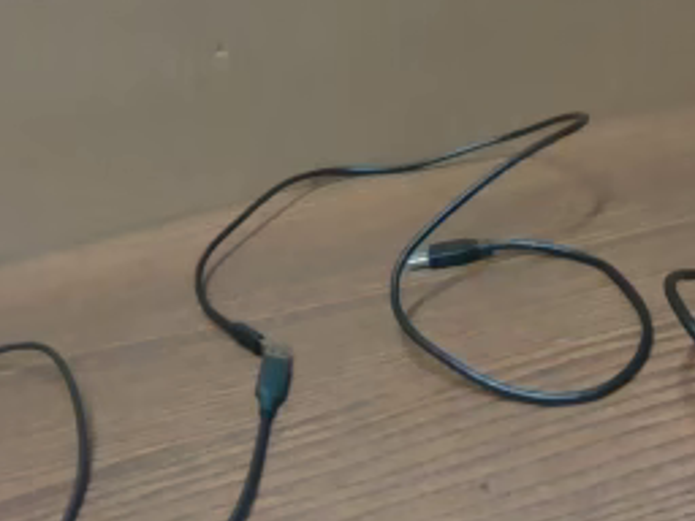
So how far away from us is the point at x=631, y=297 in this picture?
Estimated at 17.5 in.
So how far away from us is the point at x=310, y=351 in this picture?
Estimated at 18.1 in.
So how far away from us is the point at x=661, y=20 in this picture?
Estimated at 24.4 in.
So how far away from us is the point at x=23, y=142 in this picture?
Estimated at 23.5 in.
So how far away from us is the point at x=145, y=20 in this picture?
Estimated at 22.5 in.
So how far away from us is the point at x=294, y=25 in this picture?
Estimated at 23.1 in.
